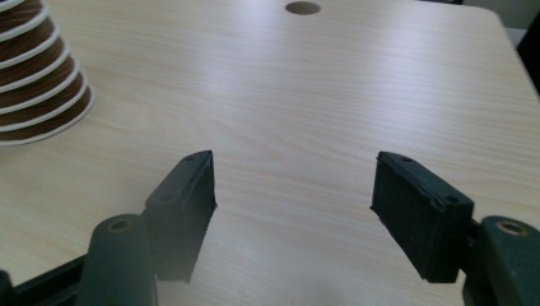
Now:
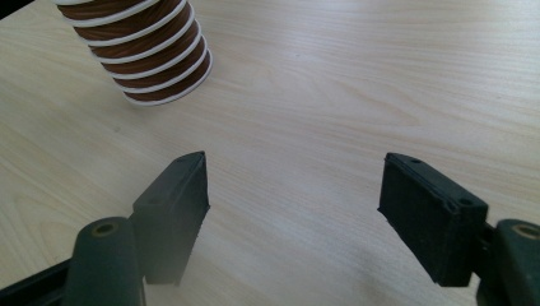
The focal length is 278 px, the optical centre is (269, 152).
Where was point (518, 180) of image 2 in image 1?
[352, 203]
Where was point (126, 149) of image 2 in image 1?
out of view
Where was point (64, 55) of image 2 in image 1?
out of view
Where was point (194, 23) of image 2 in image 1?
[69, 59]
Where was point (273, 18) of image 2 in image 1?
[163, 60]
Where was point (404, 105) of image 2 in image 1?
[271, 142]
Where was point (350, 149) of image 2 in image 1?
[220, 185]
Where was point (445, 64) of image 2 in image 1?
[306, 107]
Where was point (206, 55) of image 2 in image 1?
[86, 92]
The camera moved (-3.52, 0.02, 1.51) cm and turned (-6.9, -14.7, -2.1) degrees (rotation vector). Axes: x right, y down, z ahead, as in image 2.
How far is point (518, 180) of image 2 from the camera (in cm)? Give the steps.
Match in image 1: (352, 203)
Lens distortion: small
Without the rotation = (352, 203) rotated by (6.9, 14.7, 2.1) degrees = (434, 177)
Disparity in x = 434 - 518 = -84 px
Pixels from centre = 434 - 269 = 165 px
Depth = (focal length * move right - pixels from centre * move ahead) / disparity = (278 * (-3.52) - 165 * 1.51) / (-84) = (-978.56 - 249.15) / (-84) = -1227.71 / (-84) = 14.6 cm
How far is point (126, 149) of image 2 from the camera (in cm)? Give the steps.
Match in image 1: out of view, so can't triangulate
Depth by eye ~ 20.7 cm
